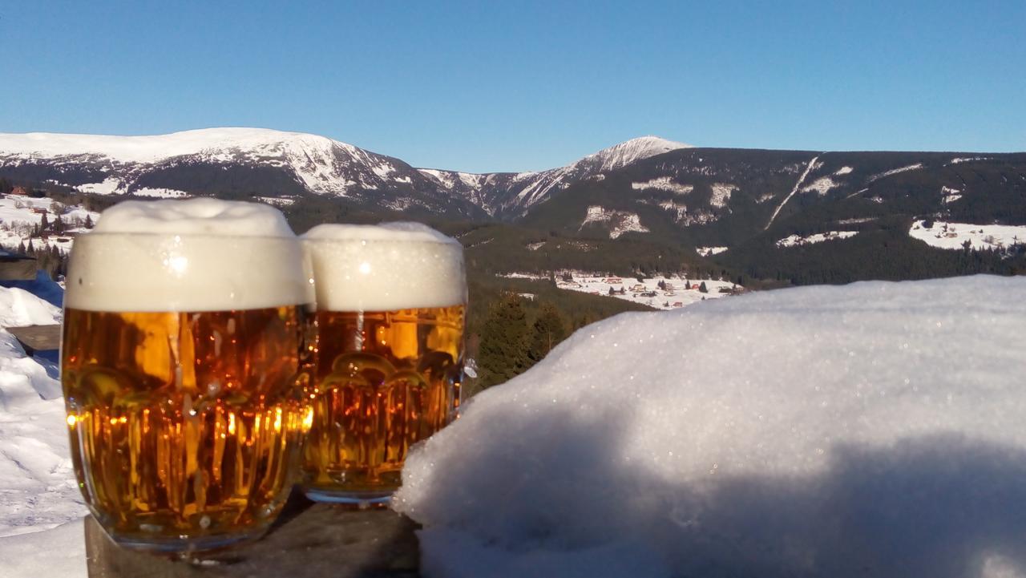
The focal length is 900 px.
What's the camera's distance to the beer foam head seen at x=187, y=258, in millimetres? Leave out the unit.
370
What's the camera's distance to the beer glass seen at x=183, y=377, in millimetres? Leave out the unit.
370
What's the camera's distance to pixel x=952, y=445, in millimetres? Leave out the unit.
365
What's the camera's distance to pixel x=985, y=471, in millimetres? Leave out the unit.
364
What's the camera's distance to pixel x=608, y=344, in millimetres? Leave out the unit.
374
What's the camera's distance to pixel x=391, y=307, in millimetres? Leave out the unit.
377
